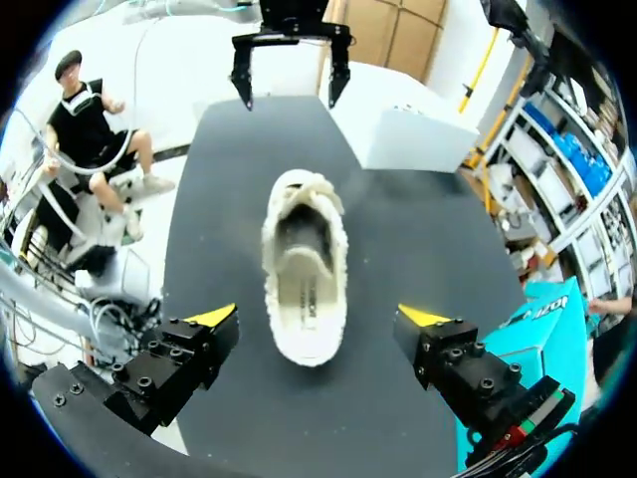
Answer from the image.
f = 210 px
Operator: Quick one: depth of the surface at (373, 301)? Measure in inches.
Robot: About 10.4 in
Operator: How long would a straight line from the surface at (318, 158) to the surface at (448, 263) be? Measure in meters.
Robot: About 0.314 m
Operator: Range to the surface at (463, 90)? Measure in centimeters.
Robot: About 122.4 cm
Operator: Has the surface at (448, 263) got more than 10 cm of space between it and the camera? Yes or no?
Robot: Yes
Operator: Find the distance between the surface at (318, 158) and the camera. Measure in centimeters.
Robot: About 40.2 cm
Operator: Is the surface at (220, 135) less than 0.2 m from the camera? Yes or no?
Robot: No
